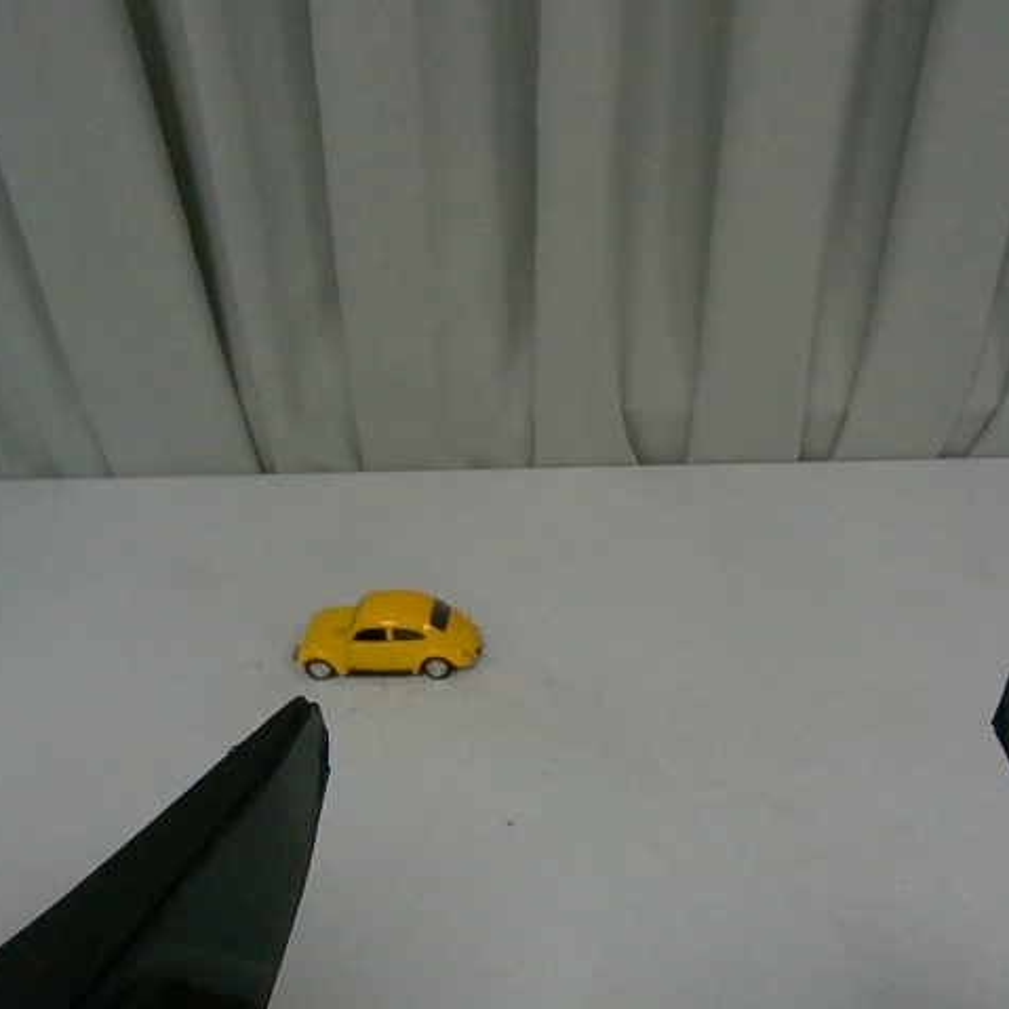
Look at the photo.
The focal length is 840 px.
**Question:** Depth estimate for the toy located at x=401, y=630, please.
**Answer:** The toy located at x=401, y=630 appears at a camera distance of 18.2 inches.

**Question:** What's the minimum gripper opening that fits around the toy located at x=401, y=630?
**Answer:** The real width of the toy located at x=401, y=630 is roughly 1.8 inches.

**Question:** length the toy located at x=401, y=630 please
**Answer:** The real-world length of the toy located at x=401, y=630 comes to approximately 3.8 inches.

